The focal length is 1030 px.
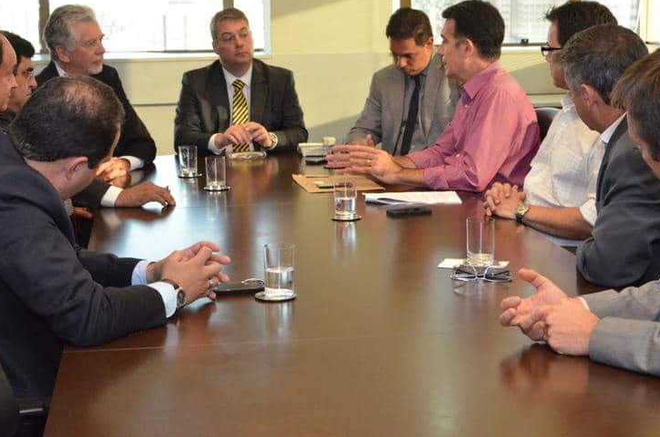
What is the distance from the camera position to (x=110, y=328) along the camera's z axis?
2.06 meters

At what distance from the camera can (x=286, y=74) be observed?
559 cm

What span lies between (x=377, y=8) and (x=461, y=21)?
3844mm

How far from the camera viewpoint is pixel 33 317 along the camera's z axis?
7.47ft

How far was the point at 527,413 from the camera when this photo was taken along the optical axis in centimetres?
162

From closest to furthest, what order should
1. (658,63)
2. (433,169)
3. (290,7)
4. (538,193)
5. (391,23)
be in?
(658,63) → (538,193) → (433,169) → (391,23) → (290,7)

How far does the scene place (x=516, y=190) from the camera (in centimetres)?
339

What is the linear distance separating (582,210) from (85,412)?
1840 millimetres

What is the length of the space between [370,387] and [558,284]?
2.80 ft

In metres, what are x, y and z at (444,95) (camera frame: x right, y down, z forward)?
(0.58, -0.62, 5.22)

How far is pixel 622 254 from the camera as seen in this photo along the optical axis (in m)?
2.44

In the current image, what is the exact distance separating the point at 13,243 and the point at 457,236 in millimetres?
1377

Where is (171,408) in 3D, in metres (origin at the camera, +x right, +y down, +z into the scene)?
(-0.26, 0.31, 1.68)

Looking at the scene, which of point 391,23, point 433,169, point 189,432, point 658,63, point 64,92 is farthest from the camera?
point 391,23

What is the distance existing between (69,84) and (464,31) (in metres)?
2.26

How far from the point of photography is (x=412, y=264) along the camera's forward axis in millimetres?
2671

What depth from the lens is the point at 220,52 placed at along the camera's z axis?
214 inches

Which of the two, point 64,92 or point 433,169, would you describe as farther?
point 433,169

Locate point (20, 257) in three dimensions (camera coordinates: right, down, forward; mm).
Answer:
(-635, 81, 2104)

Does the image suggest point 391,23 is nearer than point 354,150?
No

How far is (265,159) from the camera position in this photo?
199 inches

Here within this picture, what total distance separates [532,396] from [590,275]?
86 cm

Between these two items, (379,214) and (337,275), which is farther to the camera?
(379,214)
